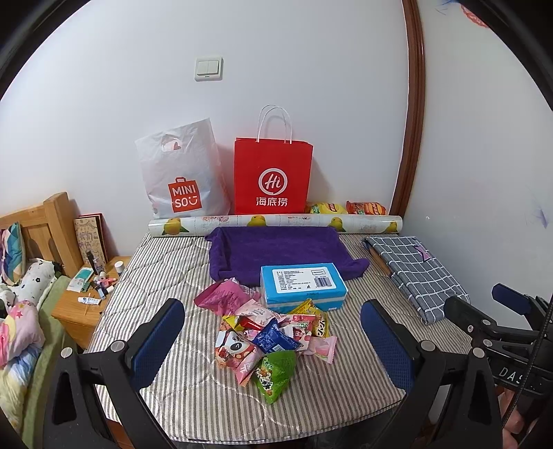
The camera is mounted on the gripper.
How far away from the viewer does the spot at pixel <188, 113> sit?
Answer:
22.0 inches
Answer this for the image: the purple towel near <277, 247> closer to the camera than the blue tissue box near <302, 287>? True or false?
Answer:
false
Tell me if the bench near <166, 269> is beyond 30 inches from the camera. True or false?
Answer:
false
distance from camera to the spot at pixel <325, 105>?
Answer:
24.1 inches
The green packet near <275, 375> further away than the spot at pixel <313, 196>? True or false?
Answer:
false
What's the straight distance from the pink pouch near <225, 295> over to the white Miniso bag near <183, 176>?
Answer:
14.2 inches
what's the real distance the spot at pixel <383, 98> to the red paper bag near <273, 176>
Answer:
22.2 inches
